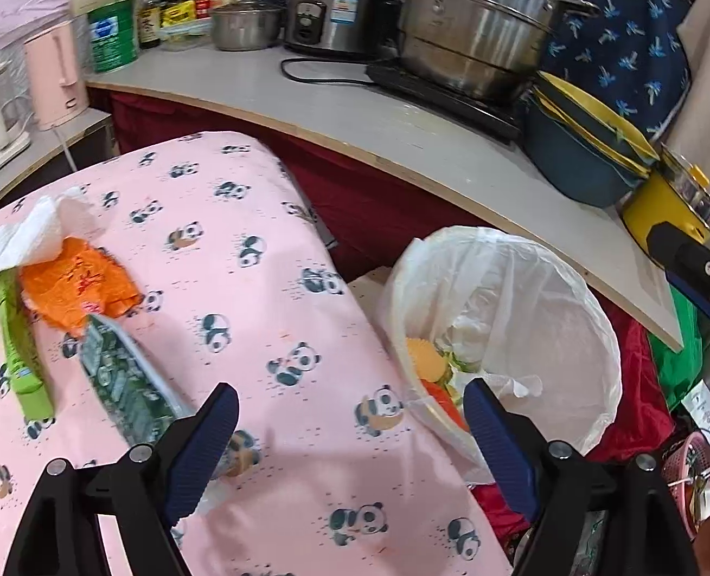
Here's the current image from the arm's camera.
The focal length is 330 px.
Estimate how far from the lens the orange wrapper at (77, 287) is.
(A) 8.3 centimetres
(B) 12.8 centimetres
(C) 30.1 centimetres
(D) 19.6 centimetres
D
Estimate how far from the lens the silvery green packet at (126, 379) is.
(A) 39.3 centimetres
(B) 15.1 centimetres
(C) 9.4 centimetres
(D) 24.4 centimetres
B
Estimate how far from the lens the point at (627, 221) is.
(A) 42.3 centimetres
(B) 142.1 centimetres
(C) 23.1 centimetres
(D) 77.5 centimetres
A
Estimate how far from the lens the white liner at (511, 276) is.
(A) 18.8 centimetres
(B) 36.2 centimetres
B
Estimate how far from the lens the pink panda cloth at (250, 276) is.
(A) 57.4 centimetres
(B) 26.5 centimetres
B
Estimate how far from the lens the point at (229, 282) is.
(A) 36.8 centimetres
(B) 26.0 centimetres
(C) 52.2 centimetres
B
